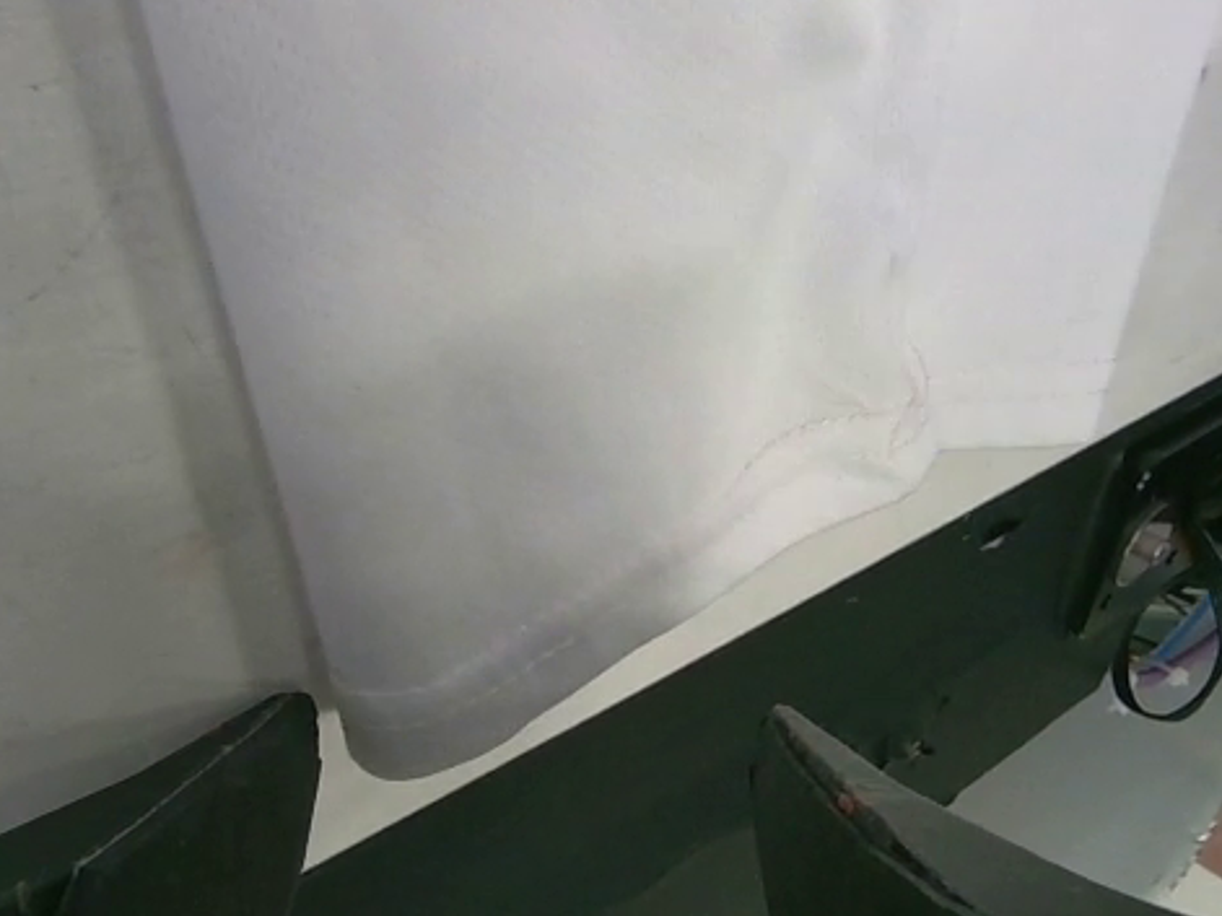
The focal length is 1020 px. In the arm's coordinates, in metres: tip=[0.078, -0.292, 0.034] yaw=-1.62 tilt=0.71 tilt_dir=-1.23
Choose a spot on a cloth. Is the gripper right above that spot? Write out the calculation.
Cloth: pixel (623, 276)
Spot straight below the gripper: (464, 664)
Gap right in the picture ≈ 0.032 m
Gap up in the picture ≈ 0.055 m
Picture right, in the arm's axes = (cos(yaw), sin(yaw)) = (cos(-1.62), sin(-1.62)) = (-0.049, -0.999)
Picture up, in the arm's axes = (-sin(yaw), cos(yaw)) = (0.999, -0.049)
Move = gap right × picture right + gap up × picture up = 0.032 × (-0.049, -0.999) + 0.055 × (0.999, -0.049) = (0.053, -0.035) m
Goal = tip + move = (0.078, -0.292) + (0.053, -0.035) = (0.131, -0.327) m
Distance to move = √(0.053² + (-0.035)²) = 0.064 m
Lined up (within 0.02 m)? 0.064 ≥ 0.02, so no
